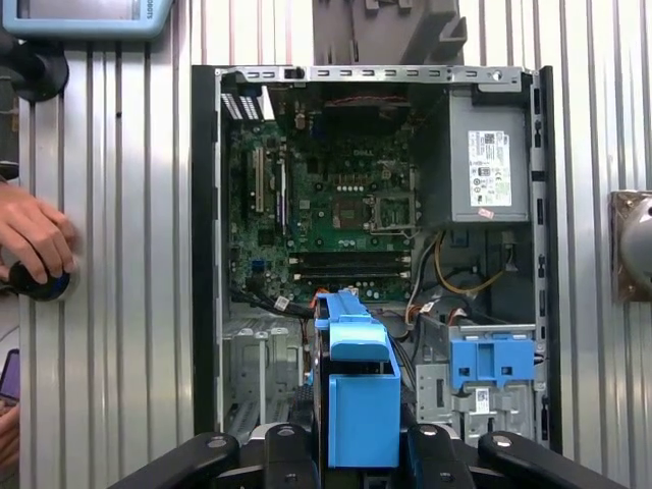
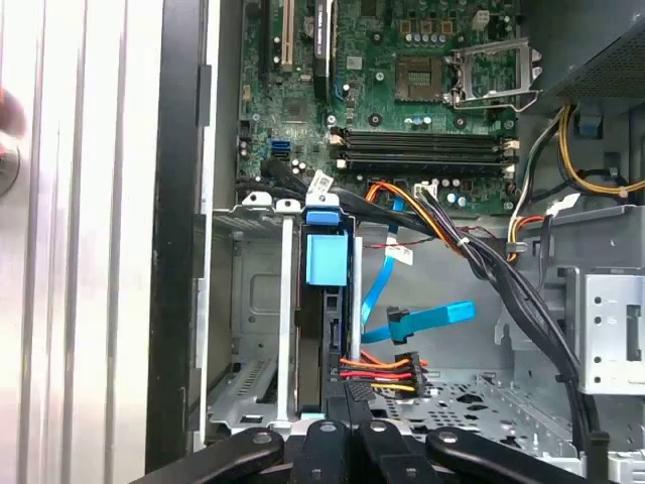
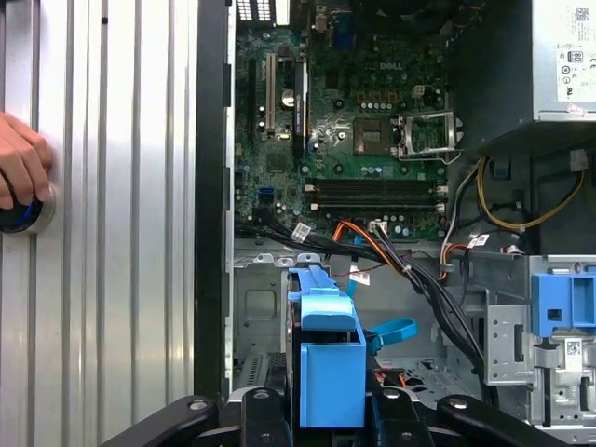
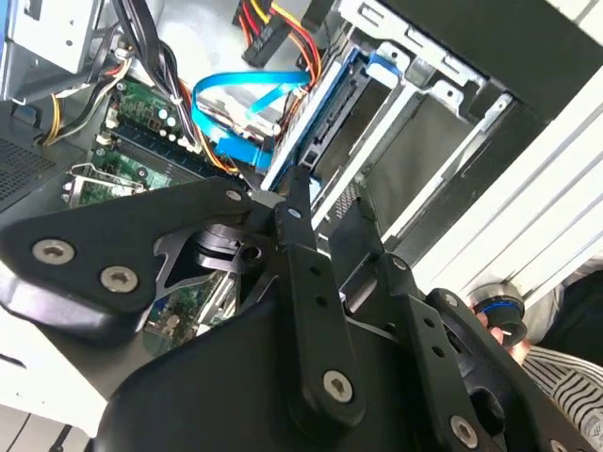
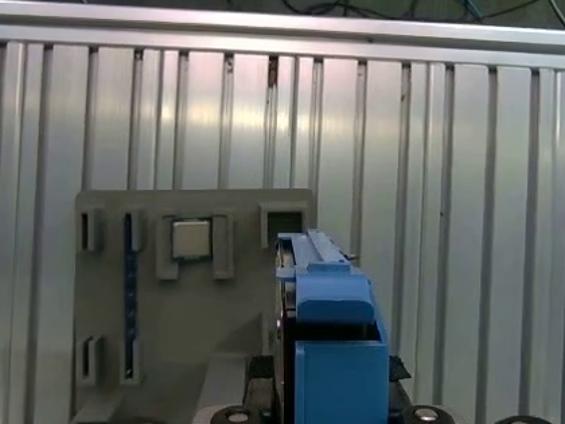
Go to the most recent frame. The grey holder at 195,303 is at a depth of 46.8 cm.
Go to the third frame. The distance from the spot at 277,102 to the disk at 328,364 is 35.7 cm.
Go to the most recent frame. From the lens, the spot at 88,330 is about 46.6 cm away.
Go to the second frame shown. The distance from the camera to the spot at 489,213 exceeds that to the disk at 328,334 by 13.9 cm.
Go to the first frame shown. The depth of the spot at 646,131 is 58.2 cm.
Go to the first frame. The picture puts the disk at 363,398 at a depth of 11.0 cm.
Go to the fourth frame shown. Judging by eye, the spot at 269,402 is 6.3 cm from the camera.
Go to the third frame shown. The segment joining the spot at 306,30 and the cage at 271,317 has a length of 33.2 cm.
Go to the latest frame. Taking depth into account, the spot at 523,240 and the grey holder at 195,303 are 29.8 cm apart.
